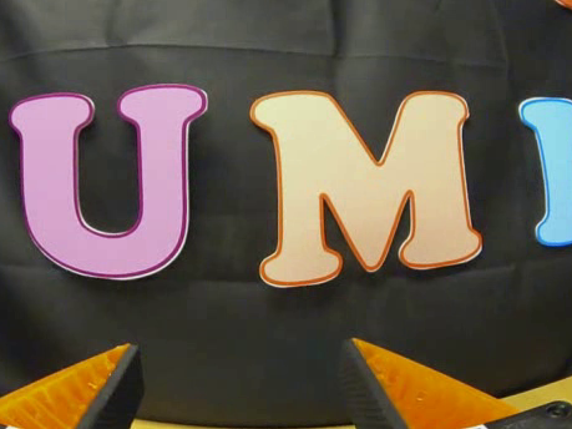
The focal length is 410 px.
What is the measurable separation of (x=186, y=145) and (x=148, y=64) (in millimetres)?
166

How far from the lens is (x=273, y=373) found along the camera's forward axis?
551 millimetres

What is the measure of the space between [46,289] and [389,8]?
2.490ft

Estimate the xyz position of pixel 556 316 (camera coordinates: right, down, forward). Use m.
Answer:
(0.475, 0.213, 0.560)

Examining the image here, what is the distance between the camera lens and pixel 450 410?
0.097 metres

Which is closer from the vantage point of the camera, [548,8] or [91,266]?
[91,266]

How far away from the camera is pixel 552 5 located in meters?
0.580

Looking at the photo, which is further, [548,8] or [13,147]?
[548,8]

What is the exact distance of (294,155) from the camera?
1.720 ft

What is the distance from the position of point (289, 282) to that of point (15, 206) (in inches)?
16.71

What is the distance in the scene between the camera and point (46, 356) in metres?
0.529

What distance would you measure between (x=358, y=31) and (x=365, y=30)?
1.4cm

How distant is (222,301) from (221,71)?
36.9 centimetres

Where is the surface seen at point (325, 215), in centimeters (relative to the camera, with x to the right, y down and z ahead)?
(5.4, 0.2, 53.1)

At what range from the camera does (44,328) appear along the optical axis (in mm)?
521

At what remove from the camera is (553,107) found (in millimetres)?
546

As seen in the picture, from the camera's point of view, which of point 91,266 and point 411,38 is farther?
point 411,38

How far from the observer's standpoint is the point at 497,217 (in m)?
0.542

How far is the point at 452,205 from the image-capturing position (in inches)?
21.15

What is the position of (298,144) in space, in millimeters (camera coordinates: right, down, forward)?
(18, -106, 525)

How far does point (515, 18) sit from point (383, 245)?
551 mm
